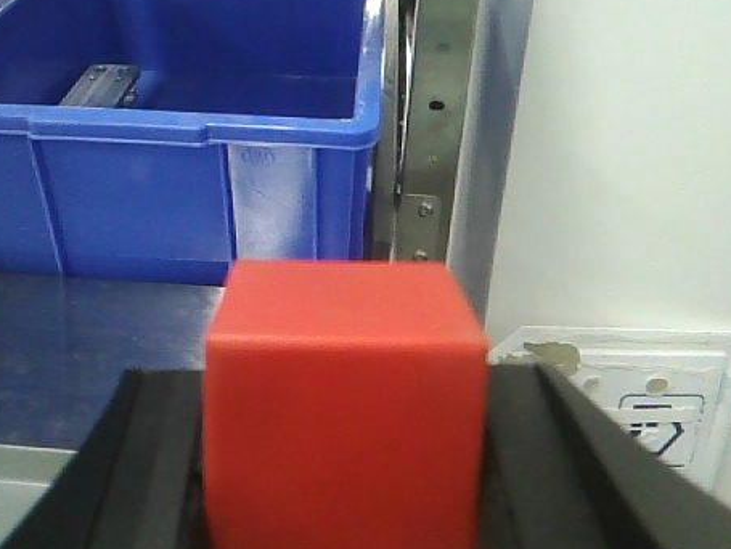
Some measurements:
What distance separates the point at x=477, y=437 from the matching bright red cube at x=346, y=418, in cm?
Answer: 1.7 centimetres
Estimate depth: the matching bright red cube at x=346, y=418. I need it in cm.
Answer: 9.1 centimetres
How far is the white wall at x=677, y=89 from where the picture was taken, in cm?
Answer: 74.5 centimetres
